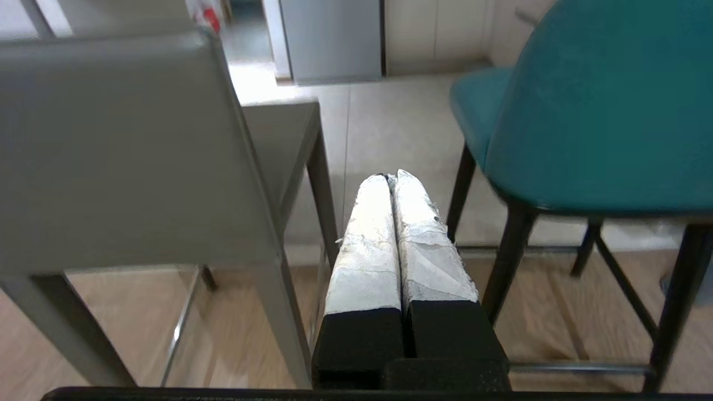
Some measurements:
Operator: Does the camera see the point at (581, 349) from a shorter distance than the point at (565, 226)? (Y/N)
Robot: Y
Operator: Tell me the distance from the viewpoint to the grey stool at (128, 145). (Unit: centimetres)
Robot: Approx. 31.9 cm
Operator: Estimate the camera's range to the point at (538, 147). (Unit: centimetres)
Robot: Approx. 41.1 cm
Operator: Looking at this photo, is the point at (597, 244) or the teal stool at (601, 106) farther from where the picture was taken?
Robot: The point at (597, 244)
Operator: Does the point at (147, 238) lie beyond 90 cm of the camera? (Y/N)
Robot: N
